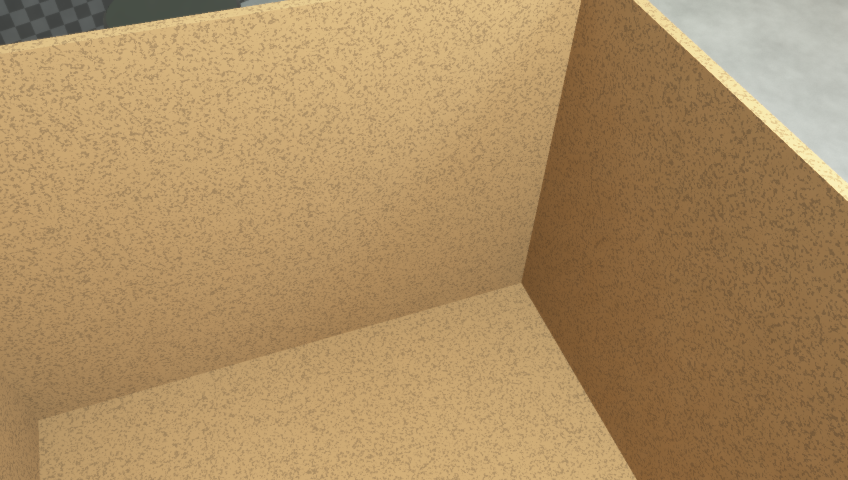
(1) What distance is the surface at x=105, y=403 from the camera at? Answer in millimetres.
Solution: 395
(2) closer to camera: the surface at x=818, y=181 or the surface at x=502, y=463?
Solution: surface at x=818, y=181
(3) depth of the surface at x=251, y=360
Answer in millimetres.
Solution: 417
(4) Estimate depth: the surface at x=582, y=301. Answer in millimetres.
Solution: 385
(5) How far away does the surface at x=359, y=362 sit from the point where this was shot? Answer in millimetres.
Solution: 418
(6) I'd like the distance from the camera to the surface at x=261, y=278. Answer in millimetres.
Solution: 370
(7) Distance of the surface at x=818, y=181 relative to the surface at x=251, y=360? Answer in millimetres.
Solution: 310
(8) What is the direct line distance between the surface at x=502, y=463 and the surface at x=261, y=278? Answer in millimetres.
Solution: 159
